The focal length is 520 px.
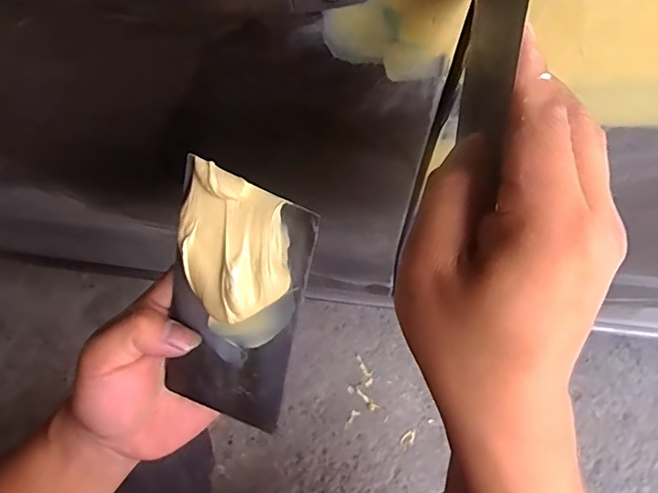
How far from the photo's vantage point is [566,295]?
158 millimetres

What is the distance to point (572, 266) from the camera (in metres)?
0.155

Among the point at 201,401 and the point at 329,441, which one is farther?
the point at 329,441

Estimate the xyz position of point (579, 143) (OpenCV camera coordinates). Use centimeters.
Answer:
(8.3, -3.4, 17.2)

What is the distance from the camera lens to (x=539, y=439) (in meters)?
0.178

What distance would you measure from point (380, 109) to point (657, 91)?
14.1cm

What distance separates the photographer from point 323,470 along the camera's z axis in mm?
870

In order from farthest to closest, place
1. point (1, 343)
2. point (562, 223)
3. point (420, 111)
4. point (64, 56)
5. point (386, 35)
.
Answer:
point (1, 343)
point (64, 56)
point (420, 111)
point (386, 35)
point (562, 223)

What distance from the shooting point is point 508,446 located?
179 millimetres

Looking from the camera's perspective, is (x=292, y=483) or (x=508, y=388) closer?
(x=508, y=388)

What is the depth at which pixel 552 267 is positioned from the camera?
15.4 centimetres

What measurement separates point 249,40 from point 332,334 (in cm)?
76.7

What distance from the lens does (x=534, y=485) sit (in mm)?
185

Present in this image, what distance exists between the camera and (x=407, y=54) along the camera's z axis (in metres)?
0.262

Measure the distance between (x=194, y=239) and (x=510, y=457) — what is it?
0.165 meters

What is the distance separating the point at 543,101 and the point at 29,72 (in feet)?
1.240

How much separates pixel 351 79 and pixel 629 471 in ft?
2.952

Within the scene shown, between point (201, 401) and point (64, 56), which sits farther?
point (64, 56)

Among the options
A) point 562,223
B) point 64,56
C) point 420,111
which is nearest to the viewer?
point 562,223

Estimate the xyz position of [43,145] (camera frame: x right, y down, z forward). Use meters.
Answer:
(-0.244, -0.087, 0.446)

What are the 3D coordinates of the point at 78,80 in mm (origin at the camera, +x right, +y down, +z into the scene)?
(-200, -133, 417)

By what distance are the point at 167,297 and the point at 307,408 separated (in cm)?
67.3

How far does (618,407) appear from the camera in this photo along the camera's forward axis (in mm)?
933
